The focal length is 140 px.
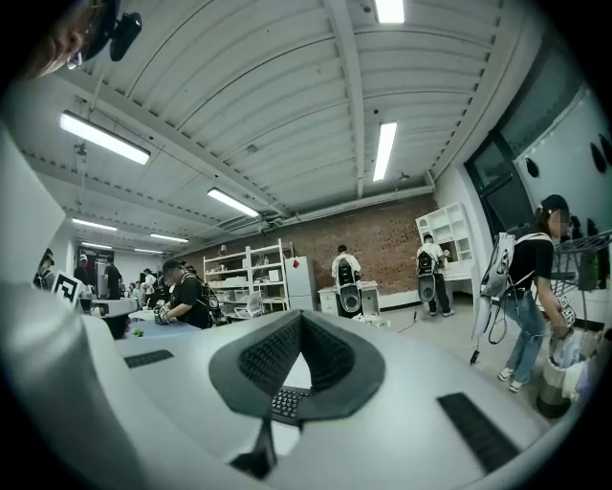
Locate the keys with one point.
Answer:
[285, 404]

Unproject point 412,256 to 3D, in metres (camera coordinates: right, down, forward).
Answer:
(2.596, 0.364, 2.910)

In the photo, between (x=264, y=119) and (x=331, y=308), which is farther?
(x=331, y=308)

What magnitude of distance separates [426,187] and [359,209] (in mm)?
1742

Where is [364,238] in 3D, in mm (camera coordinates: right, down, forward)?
(1530, -67, 3369)

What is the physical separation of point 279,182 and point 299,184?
0.42 metres

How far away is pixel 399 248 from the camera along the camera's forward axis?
10.005 feet

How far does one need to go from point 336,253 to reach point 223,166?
3.01m

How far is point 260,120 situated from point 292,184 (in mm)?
1486

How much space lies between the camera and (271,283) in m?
3.33

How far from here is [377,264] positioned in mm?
3180

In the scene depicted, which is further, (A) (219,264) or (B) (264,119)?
(A) (219,264)

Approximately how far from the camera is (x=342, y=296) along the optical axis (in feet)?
7.49

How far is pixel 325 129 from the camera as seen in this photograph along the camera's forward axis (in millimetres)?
1639

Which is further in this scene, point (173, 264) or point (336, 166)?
point (336, 166)

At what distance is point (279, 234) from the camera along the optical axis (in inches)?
165.50

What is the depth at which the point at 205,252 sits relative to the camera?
5.19 m

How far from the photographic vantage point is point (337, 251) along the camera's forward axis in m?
3.56
